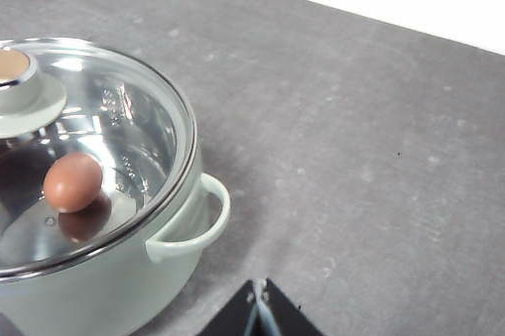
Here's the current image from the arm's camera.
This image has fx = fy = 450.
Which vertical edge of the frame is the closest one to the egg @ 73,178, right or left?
Left.
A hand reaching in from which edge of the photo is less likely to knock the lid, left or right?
Right.
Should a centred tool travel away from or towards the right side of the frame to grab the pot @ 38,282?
Away from.
